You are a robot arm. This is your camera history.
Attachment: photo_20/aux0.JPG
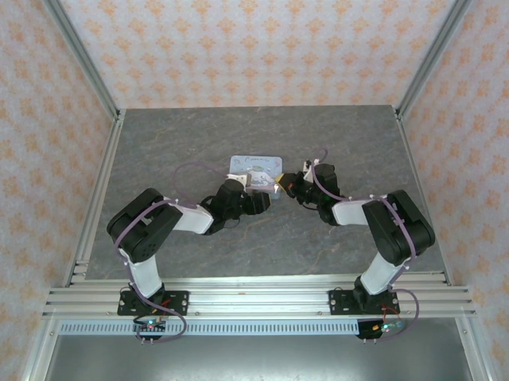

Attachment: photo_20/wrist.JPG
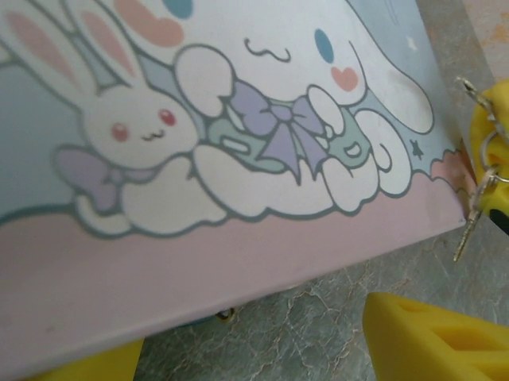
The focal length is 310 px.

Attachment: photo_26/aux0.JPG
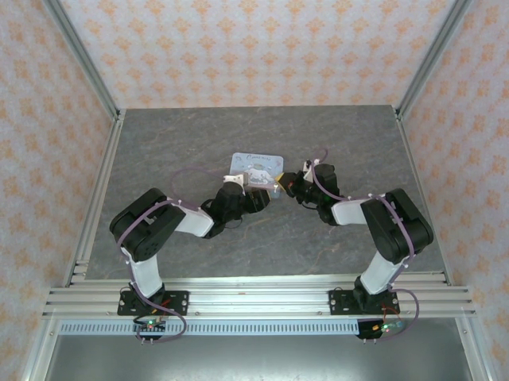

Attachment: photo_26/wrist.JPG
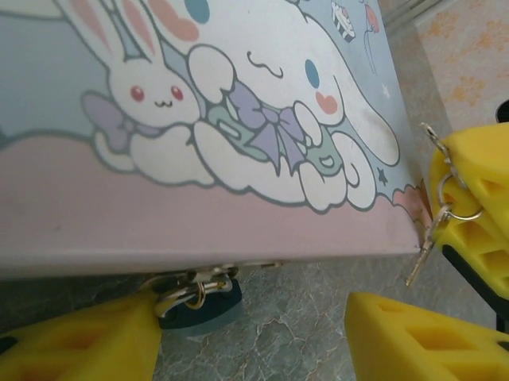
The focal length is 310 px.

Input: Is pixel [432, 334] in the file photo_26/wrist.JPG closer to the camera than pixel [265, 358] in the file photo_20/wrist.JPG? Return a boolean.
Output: True
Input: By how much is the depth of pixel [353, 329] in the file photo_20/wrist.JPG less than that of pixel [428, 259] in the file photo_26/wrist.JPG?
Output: 14.0 centimetres
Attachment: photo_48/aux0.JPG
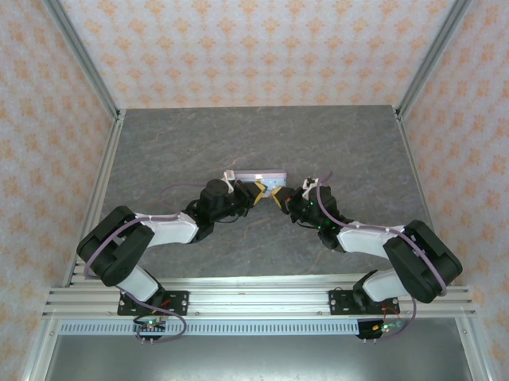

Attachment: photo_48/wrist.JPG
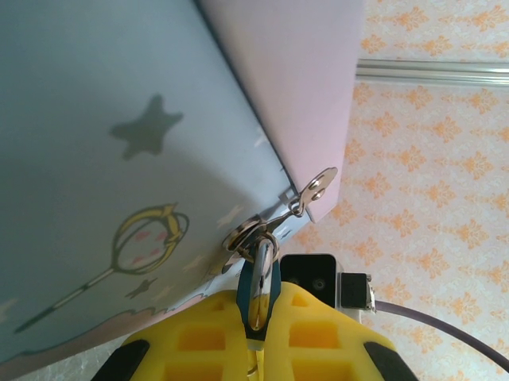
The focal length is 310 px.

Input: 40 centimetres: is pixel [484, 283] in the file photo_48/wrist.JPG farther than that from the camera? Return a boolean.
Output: True
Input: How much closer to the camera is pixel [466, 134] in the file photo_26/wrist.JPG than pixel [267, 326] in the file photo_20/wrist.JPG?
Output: 3.1 centimetres
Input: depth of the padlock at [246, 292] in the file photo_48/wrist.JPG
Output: 8.0 centimetres
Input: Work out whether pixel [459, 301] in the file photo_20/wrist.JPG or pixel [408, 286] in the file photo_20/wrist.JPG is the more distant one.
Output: Pixel [459, 301] in the file photo_20/wrist.JPG
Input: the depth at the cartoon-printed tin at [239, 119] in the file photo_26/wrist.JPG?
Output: 5.8 centimetres
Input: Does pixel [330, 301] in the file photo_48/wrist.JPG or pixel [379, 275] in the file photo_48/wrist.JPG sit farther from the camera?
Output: Pixel [379, 275] in the file photo_48/wrist.JPG
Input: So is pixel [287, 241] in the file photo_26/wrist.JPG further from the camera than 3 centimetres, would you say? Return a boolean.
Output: True
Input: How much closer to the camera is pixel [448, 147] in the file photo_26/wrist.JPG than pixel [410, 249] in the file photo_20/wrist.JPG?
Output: 10.9 centimetres
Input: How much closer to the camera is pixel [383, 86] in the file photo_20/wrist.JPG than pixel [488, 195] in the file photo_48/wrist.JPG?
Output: 53.7 centimetres
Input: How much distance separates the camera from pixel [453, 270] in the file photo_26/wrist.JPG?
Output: 33.4 centimetres
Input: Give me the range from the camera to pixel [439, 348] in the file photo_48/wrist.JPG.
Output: 58.5 centimetres
